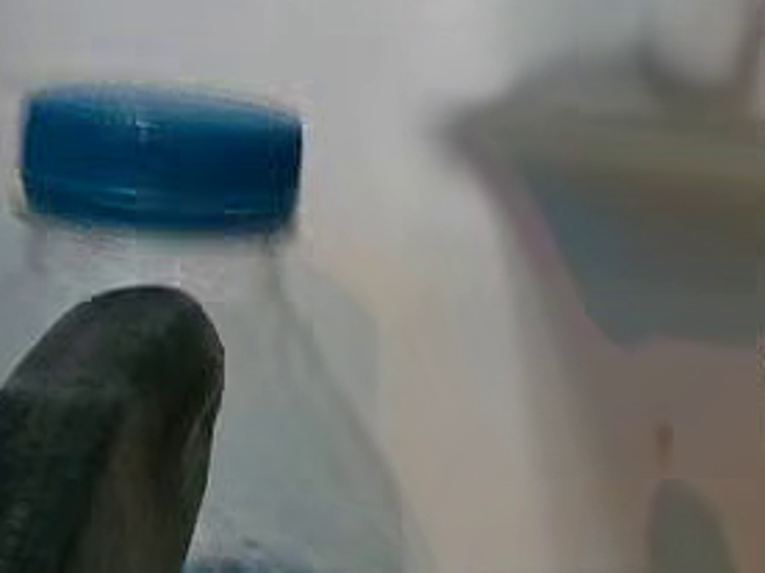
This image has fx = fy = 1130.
From this photo, how wide is the blue cap? Answer in cm.
=> 1.5cm
camera to the blue cap distance pls
Answer in cm.
=> 11.4cm
How long is the blue cap, as best you can tell? Answer in cm.
=> 2.9cm
